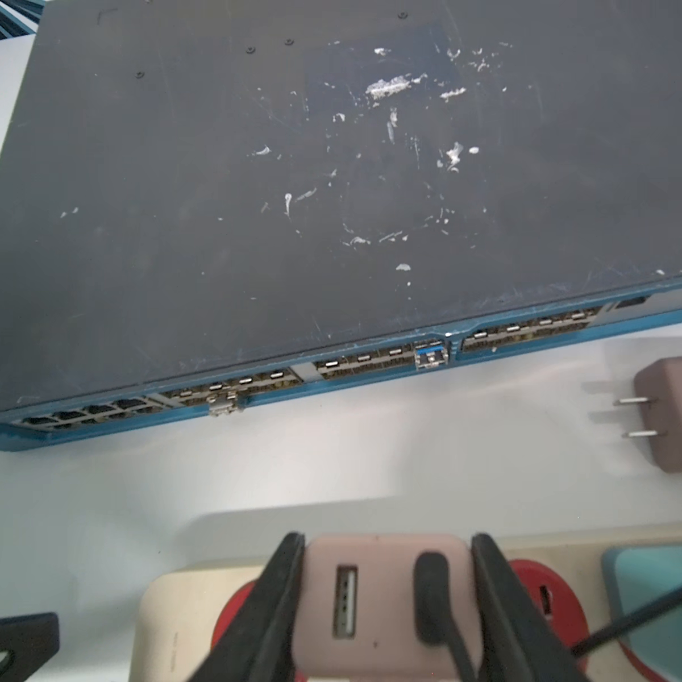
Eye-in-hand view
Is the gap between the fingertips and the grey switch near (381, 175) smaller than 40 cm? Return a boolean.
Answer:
true
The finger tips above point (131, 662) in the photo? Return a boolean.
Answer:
true
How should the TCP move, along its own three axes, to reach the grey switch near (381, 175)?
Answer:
left 0.4 cm, up 7.0 cm and forward 13.3 cm
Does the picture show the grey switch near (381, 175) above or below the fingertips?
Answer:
above
